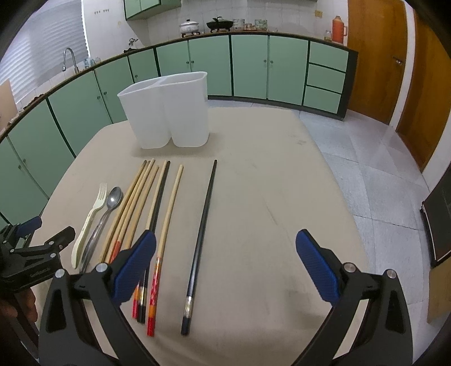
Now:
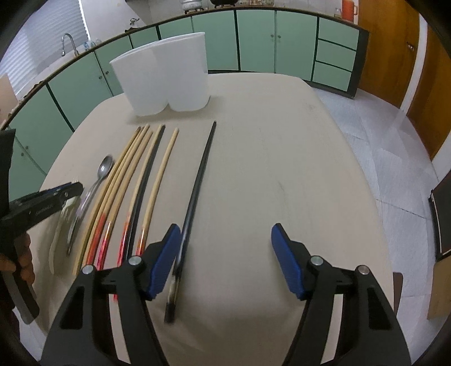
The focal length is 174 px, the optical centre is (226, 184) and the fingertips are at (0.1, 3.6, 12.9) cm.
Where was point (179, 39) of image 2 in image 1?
[184, 81]
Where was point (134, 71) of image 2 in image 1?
[141, 106]
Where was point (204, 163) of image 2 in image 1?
[208, 200]
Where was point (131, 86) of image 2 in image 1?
[137, 120]
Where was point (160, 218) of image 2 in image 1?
[172, 247]
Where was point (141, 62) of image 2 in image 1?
[148, 98]
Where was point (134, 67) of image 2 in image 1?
[141, 103]
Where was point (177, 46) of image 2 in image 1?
[182, 87]
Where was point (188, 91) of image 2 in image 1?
[191, 129]
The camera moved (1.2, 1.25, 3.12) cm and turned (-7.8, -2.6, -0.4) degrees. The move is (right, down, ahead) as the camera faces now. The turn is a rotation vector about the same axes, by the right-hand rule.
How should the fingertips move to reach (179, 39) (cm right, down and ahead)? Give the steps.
Match in image 1: (184, 81)
Lens distortion: too large to triangulate
Depth by eye ≈ 15.4 cm
Right of the camera ≈ -5.9 cm
Down from the camera ≈ -18.1 cm
From the fingertips = (right, down, depth) − fingertips = (-5.9, -18.1, 15.4) − (0.1, 3.6, 12.9) = (-6.0, -21.7, 2.5) cm
Between the fingers? no
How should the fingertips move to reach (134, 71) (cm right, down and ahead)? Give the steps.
Match in image 1: (141, 106)
Lens distortion: too large to triangulate
Depth by eye ≈ 19.2 cm
Right of the camera ≈ -13.8 cm
Down from the camera ≈ -16.9 cm
From the fingertips = (right, down, depth) − fingertips = (-13.8, -16.9, 19.2) − (0.1, 3.6, 12.9) = (-13.9, -20.5, 6.3) cm
Between the fingers? no
